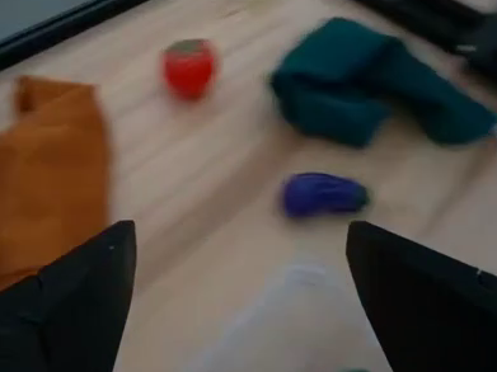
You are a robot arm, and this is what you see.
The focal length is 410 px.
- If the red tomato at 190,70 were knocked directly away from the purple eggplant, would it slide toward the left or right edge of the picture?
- Left.
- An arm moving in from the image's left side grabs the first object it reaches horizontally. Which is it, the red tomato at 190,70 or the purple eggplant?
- The red tomato.
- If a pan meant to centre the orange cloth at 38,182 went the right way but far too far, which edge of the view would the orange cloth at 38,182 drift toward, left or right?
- Right.
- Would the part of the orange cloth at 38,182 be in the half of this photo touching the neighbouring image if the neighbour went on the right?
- No.
